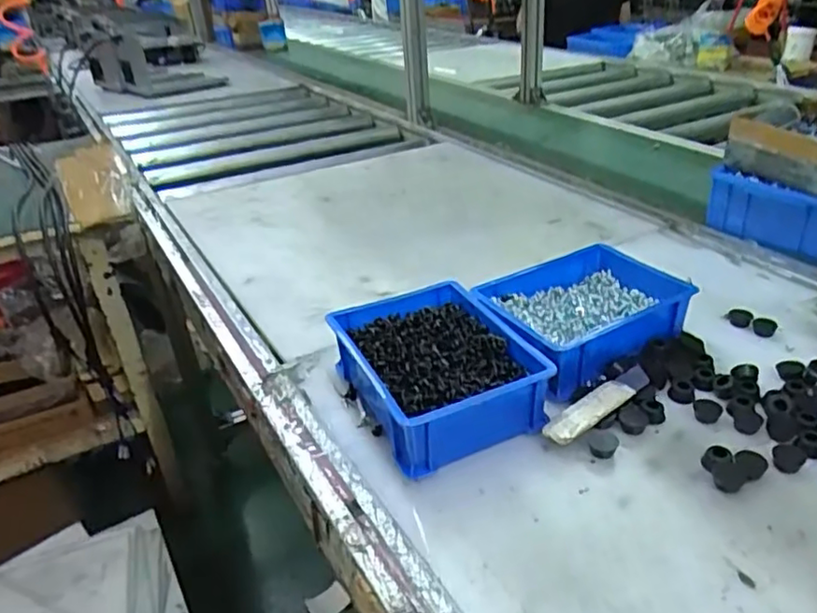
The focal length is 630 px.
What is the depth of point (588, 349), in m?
0.637
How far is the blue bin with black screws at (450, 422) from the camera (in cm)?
59.0
